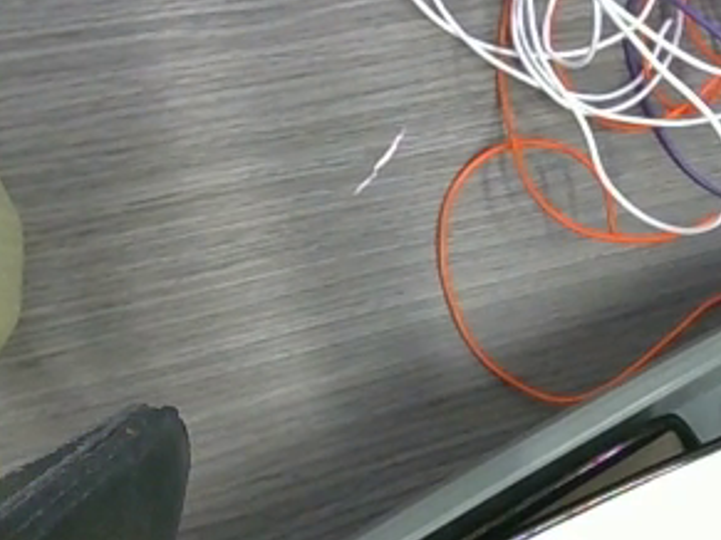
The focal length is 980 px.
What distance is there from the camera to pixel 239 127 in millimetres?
296

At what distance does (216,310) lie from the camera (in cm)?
29.3

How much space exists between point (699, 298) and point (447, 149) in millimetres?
99

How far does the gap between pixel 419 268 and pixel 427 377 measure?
3.4 centimetres

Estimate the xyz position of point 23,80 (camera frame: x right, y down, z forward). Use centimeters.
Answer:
(-9.3, -5.3, 28.8)

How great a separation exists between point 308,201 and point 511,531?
0.114 meters

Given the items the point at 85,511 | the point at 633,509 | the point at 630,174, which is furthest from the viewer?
the point at 630,174

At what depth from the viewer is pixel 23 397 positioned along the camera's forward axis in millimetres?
284

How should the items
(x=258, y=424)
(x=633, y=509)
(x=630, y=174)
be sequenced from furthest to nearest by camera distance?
(x=630, y=174) > (x=258, y=424) > (x=633, y=509)

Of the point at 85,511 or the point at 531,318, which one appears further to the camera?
the point at 531,318

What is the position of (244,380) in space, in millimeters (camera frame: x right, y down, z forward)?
(-34, 33, 293)

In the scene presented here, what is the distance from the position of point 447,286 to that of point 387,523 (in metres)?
0.091

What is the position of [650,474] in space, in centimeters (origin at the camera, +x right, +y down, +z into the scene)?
(8.4, 5.9, 27.1)

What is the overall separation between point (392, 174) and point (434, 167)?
14 mm

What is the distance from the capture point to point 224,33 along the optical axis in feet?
0.974

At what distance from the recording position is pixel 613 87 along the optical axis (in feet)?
1.035

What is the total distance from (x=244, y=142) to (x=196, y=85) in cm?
2.1

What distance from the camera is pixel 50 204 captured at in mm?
287

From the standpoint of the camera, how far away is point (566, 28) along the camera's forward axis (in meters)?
0.314

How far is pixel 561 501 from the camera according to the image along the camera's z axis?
28.0 cm

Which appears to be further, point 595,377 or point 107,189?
point 595,377

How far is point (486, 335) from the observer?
1.002 feet

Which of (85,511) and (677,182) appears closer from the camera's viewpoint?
(85,511)
